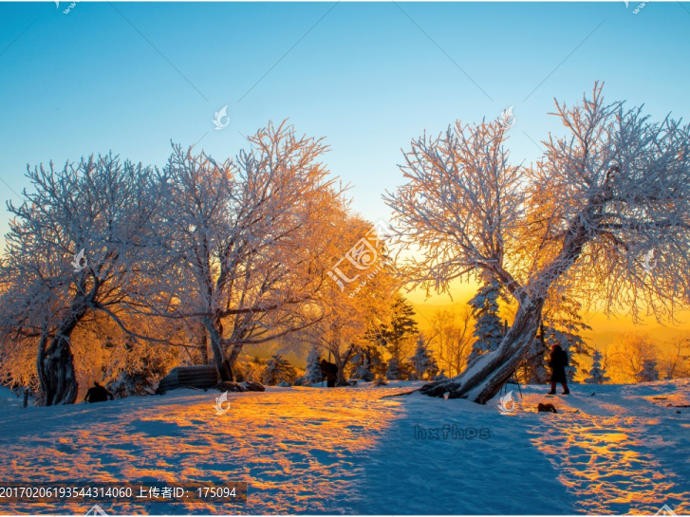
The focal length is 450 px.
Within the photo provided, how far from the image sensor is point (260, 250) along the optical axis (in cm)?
1465

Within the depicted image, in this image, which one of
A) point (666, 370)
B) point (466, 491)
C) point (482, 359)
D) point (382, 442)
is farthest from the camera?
point (666, 370)

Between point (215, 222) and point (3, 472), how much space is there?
9.62m

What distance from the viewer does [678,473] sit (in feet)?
17.5

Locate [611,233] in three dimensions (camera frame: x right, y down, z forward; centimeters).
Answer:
(682, -63, 1128)

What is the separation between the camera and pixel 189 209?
14.3 metres

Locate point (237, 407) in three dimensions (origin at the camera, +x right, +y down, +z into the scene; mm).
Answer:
(-2432, 3396, 10442)

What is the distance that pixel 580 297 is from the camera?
43.5 ft

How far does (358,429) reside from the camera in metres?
7.60

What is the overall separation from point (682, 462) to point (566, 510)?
270 centimetres

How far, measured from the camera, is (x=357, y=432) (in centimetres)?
738

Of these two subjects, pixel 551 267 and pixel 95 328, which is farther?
pixel 95 328

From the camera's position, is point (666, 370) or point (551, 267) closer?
point (551, 267)

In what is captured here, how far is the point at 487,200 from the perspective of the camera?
37.3 ft

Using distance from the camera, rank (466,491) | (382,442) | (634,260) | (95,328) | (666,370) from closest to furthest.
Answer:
(466,491), (382,442), (634,260), (95,328), (666,370)

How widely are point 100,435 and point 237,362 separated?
26508 millimetres

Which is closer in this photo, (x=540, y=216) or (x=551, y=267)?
(x=551, y=267)

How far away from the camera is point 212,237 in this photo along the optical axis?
13957mm

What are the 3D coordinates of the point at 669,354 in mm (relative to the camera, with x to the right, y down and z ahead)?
(39321, 11621, 53128)

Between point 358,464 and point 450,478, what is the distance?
114 cm

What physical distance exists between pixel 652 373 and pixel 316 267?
34.4 meters

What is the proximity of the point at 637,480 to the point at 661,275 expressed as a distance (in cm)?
689

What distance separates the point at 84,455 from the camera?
603 centimetres
